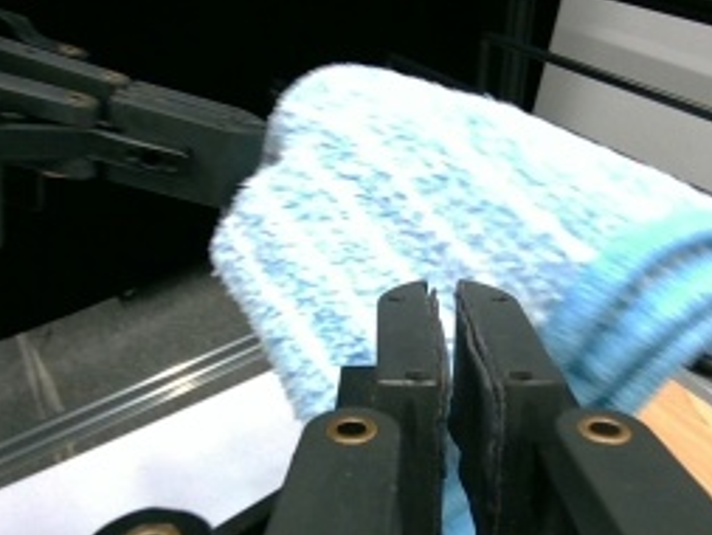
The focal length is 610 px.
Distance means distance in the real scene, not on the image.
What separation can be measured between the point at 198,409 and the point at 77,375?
1.032m

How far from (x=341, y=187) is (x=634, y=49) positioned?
1.453 meters

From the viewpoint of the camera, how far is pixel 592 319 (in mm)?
88

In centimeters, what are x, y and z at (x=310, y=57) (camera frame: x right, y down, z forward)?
(-9.2, -43.9, 130.7)

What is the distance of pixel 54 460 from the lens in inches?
47.03

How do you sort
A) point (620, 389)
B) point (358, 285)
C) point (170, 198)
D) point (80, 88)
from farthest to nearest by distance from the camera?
point (170, 198) > point (80, 88) > point (358, 285) > point (620, 389)

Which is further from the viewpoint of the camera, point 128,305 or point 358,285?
point 128,305

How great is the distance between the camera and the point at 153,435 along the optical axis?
433 mm

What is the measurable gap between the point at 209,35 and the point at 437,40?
0.548m

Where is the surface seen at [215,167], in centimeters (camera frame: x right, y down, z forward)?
(-3.8, -2.7, 17.2)

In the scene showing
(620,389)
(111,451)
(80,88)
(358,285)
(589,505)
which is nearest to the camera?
(589,505)

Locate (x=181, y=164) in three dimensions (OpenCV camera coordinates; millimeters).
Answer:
(-47, -28, 170)

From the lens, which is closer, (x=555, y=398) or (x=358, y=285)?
(x=555, y=398)

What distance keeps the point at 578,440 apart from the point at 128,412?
133.9 cm

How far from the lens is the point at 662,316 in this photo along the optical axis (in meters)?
0.083

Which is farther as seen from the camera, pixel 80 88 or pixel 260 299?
pixel 80 88

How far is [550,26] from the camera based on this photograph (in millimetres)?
1346

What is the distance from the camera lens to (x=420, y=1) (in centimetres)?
136.1

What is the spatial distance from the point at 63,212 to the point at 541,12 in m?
1.083

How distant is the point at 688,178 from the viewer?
1367 millimetres

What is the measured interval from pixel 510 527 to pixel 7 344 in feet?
5.223

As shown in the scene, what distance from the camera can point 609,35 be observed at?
141.9cm

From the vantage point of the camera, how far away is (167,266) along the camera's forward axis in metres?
1.477
